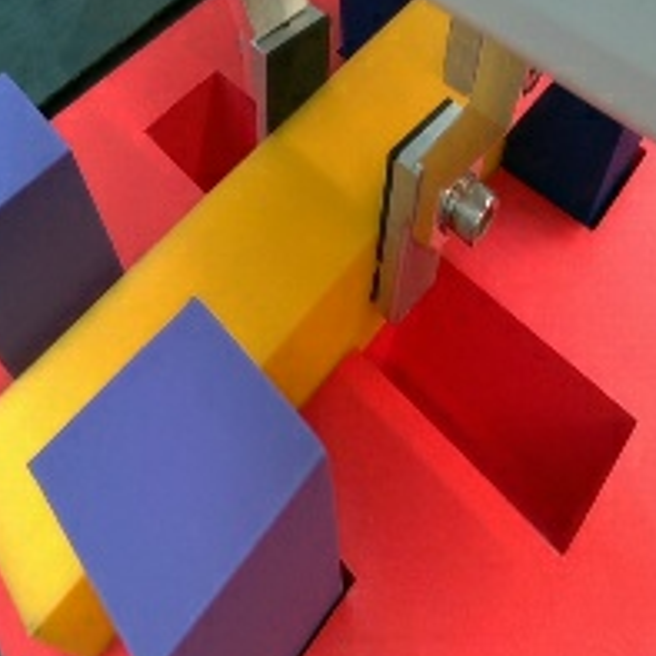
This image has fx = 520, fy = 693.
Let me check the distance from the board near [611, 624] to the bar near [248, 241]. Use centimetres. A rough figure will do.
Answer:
The distance is about 10 cm.
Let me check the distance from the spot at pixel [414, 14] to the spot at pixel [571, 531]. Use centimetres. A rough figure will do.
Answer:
The distance is about 11 cm.
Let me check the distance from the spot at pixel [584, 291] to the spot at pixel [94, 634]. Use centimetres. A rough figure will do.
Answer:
The distance is about 14 cm.
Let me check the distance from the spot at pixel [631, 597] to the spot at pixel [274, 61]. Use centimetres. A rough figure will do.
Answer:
The distance is about 12 cm.
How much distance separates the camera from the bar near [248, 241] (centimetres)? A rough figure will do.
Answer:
About 12 cm from the camera.
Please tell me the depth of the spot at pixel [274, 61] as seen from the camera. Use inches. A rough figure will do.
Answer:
The depth is 5 in.
